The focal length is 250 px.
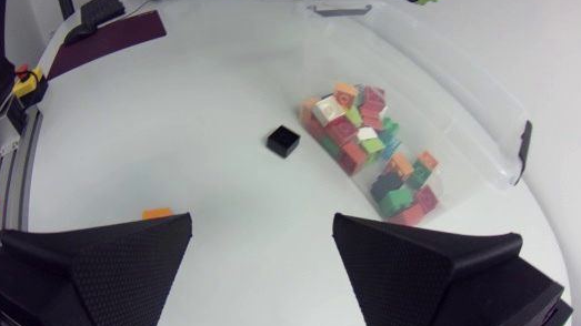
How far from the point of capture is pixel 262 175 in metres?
0.317

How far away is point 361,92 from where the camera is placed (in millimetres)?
237

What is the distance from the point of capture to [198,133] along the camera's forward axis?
0.343m

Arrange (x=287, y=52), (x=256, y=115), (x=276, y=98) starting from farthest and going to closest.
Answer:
1. (x=287, y=52)
2. (x=276, y=98)
3. (x=256, y=115)

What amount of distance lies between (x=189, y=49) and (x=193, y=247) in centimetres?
43.1

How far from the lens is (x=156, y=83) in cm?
39.9

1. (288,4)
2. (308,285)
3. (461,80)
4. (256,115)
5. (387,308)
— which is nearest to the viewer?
(387,308)

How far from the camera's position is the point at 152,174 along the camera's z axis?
0.293 m

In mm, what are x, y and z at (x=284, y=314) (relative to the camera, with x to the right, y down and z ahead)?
(-2, 153, 223)

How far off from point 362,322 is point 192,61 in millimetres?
516

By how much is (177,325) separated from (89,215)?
0.582 feet

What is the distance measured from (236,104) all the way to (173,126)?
105mm

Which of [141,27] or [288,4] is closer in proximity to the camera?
[141,27]

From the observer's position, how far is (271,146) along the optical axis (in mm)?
332

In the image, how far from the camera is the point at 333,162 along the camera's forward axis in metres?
0.345

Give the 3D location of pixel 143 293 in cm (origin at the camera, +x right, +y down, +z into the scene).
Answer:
(-4.8, 4.5, 6.7)

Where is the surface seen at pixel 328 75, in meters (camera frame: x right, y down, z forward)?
(0.044, -0.098, 0.272)

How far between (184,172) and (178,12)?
0.605 m

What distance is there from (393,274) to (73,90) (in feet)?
1.967

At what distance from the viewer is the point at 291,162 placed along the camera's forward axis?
13.19 inches

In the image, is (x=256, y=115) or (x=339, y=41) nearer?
(x=339, y=41)

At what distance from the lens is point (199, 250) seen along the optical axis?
0.815ft

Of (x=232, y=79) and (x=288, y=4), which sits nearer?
(x=232, y=79)
